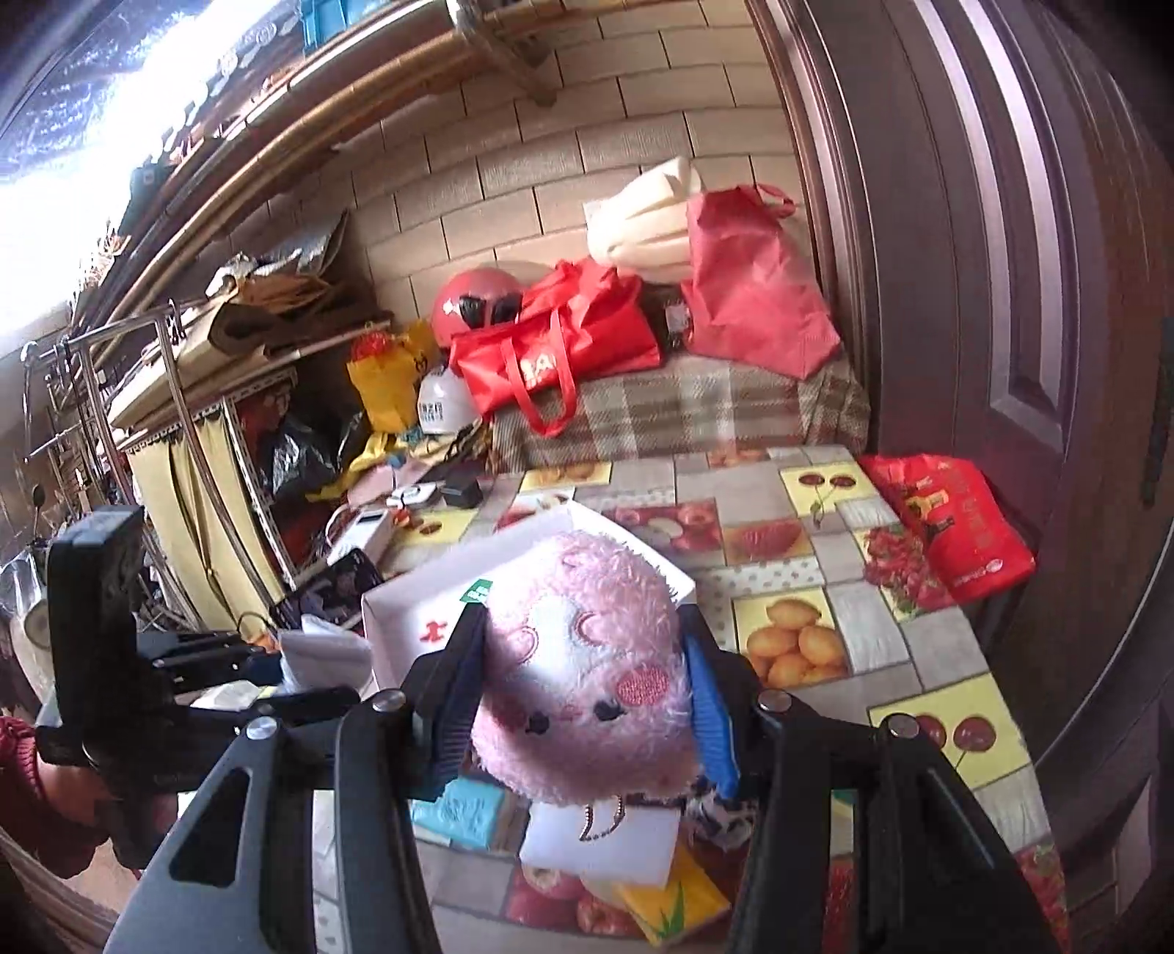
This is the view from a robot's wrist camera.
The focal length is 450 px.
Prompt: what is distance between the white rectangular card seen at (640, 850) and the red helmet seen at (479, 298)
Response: Approximately 98.3 centimeters.

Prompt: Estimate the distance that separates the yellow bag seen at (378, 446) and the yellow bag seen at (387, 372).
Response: Best guess: 19.6 centimeters.

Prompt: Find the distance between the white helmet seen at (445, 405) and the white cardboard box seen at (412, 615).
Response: They're about 62.0 centimeters apart.

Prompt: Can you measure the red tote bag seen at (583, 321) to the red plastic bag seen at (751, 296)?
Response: About 29.7 centimeters.

